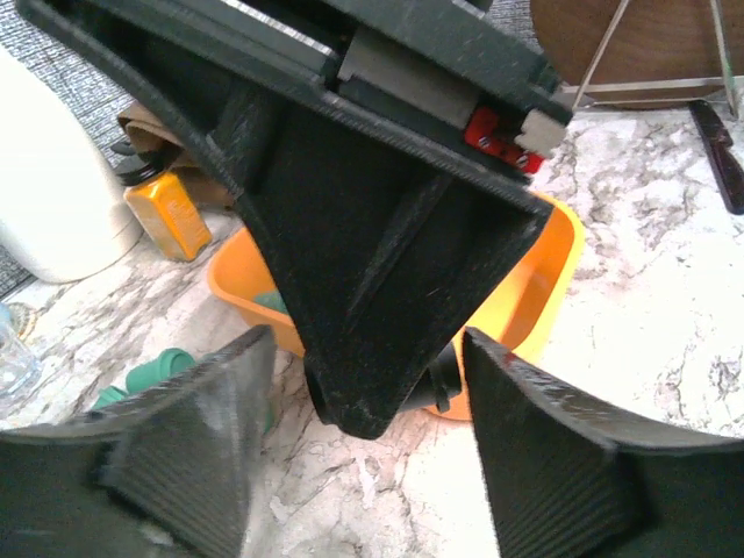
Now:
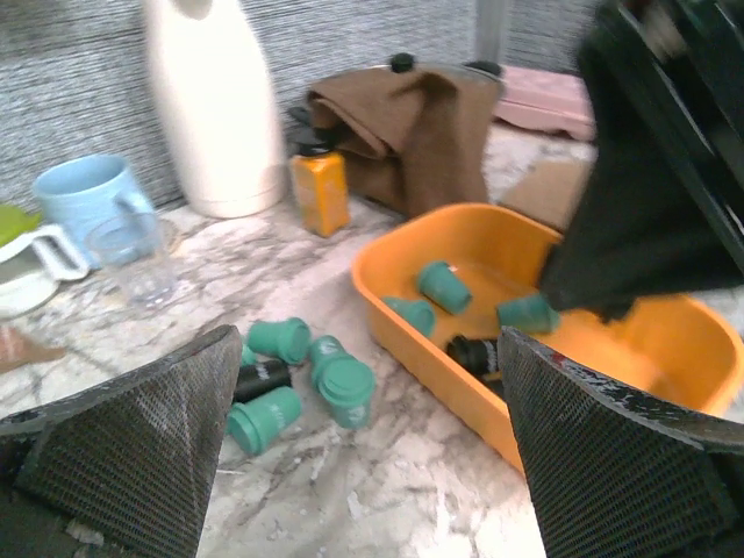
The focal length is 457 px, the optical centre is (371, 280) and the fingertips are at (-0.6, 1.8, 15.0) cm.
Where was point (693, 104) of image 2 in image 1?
out of view
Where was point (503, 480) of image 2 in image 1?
[416, 424]
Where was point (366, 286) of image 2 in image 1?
[230, 290]
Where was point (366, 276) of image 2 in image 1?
[226, 280]
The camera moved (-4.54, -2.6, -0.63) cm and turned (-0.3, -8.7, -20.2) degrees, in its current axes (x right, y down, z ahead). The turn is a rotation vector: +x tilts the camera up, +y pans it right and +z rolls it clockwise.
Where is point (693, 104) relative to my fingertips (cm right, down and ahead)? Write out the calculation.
Same point in image 1: out of view, so can't triangulate
Depth by eye ≈ 13.1 cm
Right of the camera ≈ 9.4 cm
Down from the camera ≈ -5.1 cm
From the fingertips = (right, down, depth) − fingertips = (9.4, -5.1, 13.1) − (-0.6, 1.8, 15.0) = (10.0, -6.9, -1.9) cm
Is that point where the fingertips would close? no
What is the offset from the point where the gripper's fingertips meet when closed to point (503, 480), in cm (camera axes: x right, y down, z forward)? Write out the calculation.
Same point in image 1: (416, 424)
Lens distortion: small
Without the rotation = (416, 424) rotated by (0.3, 8.7, 20.2) degrees = (432, 443)
Disparity in x = 432 − 503 = -71 px
Pixels from centre = 432 − 371 = 61 px
Depth = (focal length × move right − pixels from centre × move ahead) ÷ disparity = (457 × (-4.54) − 61 × (-0.63)) ÷ (-71) = (-2074.78 − (-38.43)) ÷ (-71) = -2036.35 ÷ (-71) = 28.7 cm
Right of the camera ≈ 8.4 cm
Down from the camera ≈ 12.6 cm
From the fingertips = (right, down, depth) − fingertips = (8.4, 12.6, 28.7) − (-0.6, 1.8, 15.0) = (9.0, 10.8, 13.7) cm
Is that point where the fingertips would close? no
